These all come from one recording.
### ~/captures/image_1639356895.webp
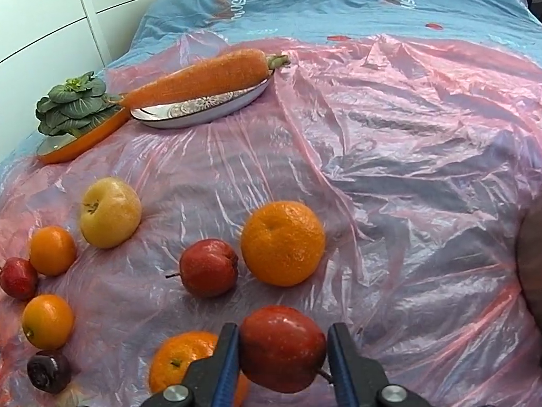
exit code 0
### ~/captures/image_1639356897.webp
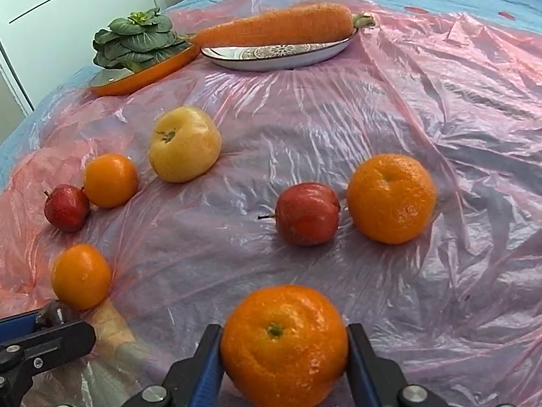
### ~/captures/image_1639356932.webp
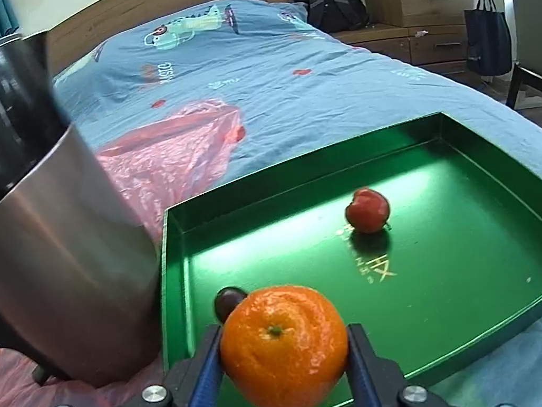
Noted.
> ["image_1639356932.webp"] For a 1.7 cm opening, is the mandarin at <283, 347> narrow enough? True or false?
False
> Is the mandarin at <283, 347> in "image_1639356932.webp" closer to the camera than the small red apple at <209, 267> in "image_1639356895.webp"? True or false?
True
